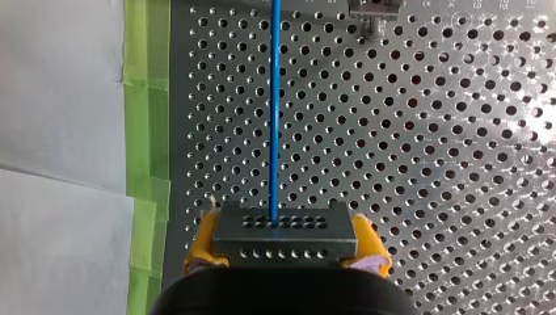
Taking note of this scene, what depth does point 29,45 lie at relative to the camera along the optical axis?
16.91 inches

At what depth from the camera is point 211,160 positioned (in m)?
0.404

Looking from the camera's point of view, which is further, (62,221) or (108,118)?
(62,221)

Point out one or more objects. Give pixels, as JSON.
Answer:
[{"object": "blue cable", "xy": [276, 104]}, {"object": "connector", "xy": [285, 236]}]

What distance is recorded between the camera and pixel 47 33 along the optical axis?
0.421 meters

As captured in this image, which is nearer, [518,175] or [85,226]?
[518,175]

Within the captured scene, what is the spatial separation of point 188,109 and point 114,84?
3.36 inches

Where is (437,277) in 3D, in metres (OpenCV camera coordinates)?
(0.151, 0.104, 0.380)

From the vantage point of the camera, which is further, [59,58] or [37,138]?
[37,138]

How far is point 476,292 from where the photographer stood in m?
0.371

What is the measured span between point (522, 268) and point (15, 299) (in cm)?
59.8

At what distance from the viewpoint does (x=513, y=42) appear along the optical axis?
32.6 cm

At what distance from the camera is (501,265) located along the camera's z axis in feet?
1.192

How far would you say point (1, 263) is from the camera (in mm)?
510

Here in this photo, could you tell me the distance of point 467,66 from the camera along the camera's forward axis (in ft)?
1.104

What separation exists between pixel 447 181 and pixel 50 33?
0.429 metres

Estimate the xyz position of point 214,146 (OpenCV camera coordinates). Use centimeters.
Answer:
(-6.6, -2.3, 40.0)

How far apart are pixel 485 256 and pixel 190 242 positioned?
29.2cm
